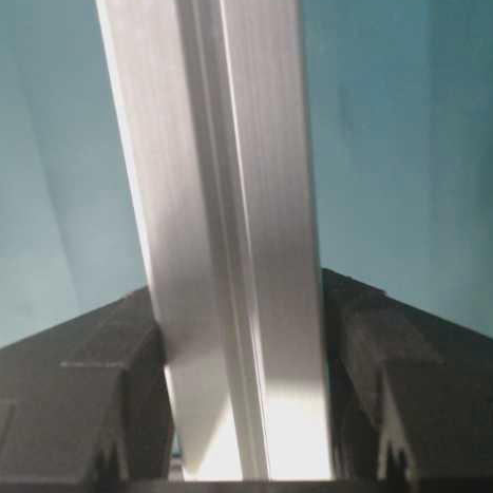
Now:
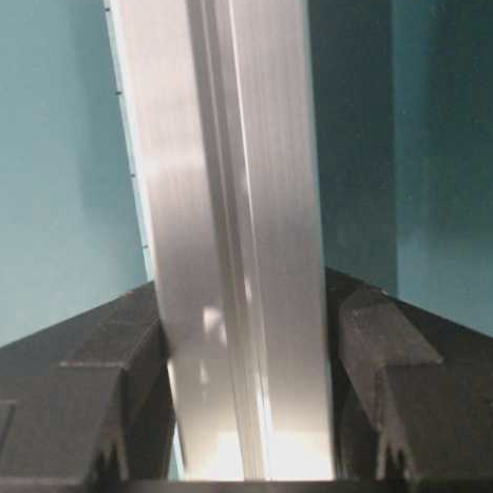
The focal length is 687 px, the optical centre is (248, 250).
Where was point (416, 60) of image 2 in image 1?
out of view
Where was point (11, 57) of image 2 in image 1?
out of view
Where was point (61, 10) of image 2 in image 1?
out of view
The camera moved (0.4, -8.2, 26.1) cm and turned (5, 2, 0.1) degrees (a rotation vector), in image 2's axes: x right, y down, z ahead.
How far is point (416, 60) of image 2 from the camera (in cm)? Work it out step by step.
Match in image 1: out of view, so can't triangulate
Depth ≈ 15.6 cm
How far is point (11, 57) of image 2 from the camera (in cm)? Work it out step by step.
Match in image 1: out of view, so can't triangulate
Depth ≈ 16.0 cm
